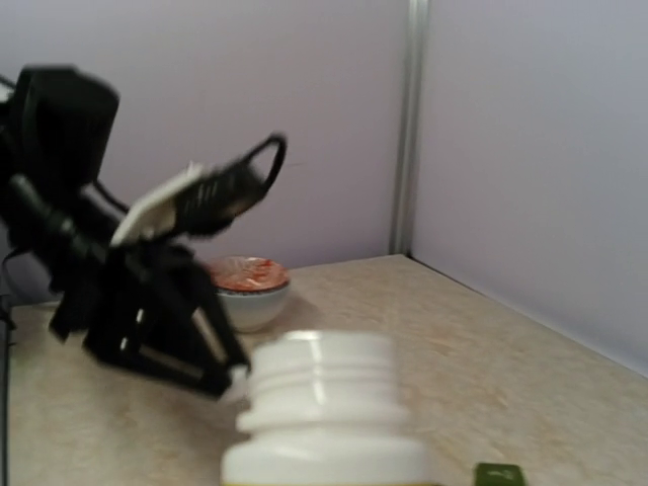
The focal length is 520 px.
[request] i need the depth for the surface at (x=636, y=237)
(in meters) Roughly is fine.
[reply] Close to 0.63 meters.
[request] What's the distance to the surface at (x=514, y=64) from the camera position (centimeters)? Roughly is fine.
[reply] The camera is 78 centimeters from the surface at (x=514, y=64).
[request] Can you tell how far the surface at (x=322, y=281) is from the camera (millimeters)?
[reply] Depth: 859 millimeters.
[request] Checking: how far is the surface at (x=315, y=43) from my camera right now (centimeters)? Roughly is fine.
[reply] It's roughly 86 centimeters from the lens.
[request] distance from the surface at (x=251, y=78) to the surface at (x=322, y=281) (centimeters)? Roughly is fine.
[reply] Approximately 36 centimeters.
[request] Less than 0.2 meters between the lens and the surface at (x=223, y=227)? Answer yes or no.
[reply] No.
